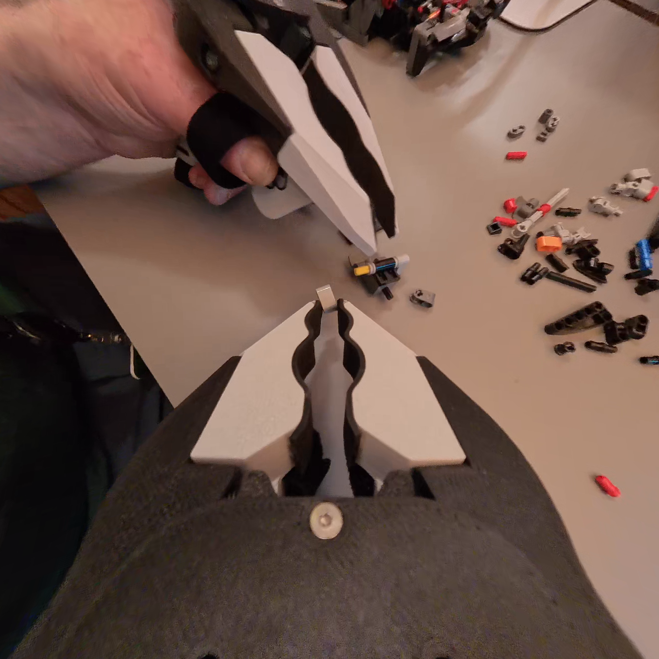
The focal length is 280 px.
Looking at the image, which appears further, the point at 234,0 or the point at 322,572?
the point at 234,0

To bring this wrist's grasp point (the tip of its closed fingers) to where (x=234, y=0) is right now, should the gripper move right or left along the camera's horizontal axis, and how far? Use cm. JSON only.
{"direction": "left", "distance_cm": 3.8}

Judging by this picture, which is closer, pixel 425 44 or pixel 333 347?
pixel 333 347

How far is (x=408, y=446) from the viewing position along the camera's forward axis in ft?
0.217

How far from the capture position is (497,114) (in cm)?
24.6

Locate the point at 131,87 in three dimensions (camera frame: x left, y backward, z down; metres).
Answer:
(0.092, -0.128, -0.112)

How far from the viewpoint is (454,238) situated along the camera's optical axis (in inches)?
8.04

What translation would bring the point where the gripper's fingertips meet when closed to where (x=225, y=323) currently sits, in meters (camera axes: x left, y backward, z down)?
(0.069, -0.029, 0.011)

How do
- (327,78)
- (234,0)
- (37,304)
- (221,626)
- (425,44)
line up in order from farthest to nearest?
1. (425,44)
2. (37,304)
3. (327,78)
4. (234,0)
5. (221,626)

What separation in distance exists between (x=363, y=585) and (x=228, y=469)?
0.034 m

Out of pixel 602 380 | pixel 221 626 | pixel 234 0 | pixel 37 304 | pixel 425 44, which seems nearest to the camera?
pixel 221 626

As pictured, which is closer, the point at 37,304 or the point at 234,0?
the point at 234,0

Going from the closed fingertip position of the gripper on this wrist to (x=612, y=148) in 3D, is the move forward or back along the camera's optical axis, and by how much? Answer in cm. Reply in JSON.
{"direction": "forward", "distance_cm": 8.1}

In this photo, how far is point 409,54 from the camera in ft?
0.815

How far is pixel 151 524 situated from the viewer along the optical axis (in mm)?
52

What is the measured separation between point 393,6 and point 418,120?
0.375ft

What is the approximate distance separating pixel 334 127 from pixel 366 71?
0.176 meters

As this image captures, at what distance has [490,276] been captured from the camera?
19.5cm

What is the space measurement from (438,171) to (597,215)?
0.124 m

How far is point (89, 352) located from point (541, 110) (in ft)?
1.464

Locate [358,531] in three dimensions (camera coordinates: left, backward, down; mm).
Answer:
(-5, -48, 35)

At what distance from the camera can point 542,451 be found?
15.8 cm

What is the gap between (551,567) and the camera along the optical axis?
0.155 feet

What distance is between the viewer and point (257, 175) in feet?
0.435

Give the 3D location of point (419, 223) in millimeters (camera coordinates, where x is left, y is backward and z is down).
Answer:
(-68, -208, -80)

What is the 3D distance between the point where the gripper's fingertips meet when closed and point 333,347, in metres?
0.036

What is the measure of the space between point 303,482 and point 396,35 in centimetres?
37.7
